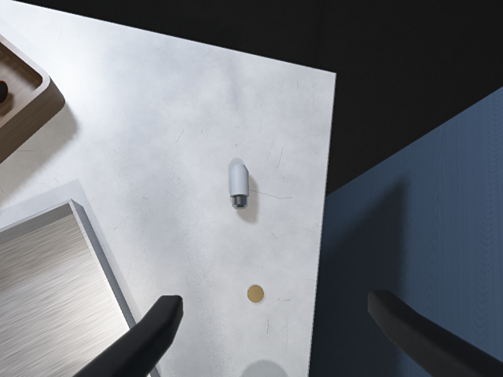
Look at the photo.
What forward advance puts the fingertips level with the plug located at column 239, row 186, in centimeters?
About 26.1 cm.
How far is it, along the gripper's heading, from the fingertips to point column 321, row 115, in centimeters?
About 33.2 cm.
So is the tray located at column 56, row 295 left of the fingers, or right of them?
Left.
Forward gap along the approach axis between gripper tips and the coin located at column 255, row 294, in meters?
About 0.242 m.
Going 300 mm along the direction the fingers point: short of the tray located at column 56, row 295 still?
No.
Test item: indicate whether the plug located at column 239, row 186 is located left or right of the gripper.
Left.
